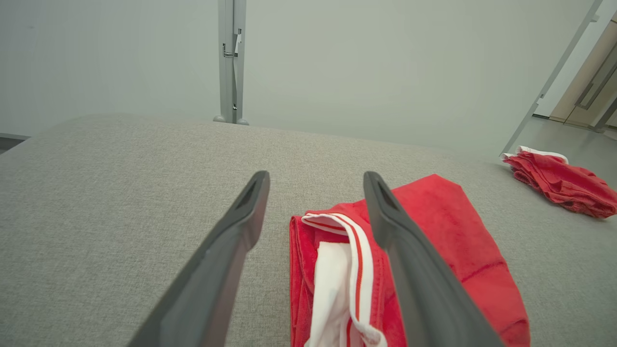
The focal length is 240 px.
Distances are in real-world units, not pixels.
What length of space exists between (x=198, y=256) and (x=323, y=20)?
0.66m

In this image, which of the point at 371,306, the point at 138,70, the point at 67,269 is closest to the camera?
the point at 371,306

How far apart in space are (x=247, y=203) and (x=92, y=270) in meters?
0.18

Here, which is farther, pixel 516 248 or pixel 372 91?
pixel 372 91

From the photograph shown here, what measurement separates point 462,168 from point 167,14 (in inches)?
28.87

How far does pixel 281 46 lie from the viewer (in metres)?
0.62

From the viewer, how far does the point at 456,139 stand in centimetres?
78.1

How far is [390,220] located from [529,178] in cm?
49.1

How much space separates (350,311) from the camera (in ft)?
0.38

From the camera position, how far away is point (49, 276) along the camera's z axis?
0.534ft

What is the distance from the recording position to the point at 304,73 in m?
0.66

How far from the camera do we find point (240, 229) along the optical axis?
7.3cm

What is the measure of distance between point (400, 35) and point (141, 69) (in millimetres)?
692

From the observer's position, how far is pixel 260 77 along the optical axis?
0.66 m

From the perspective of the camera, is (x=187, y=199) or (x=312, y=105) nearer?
(x=187, y=199)

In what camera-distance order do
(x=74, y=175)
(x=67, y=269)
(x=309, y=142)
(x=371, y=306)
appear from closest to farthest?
1. (x=371, y=306)
2. (x=67, y=269)
3. (x=74, y=175)
4. (x=309, y=142)

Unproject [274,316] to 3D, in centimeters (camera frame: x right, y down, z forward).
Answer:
(-2.4, 11.2, 17.0)

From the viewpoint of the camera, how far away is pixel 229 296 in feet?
0.21

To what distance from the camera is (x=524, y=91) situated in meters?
0.69

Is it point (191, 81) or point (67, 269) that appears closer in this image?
point (67, 269)

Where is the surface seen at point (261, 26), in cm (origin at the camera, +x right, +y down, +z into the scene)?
(-11.7, -35.6, 59.4)

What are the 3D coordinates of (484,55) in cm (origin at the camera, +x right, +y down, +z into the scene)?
(50.2, -31.0, 64.3)

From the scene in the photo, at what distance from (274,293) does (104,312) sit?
11.8cm
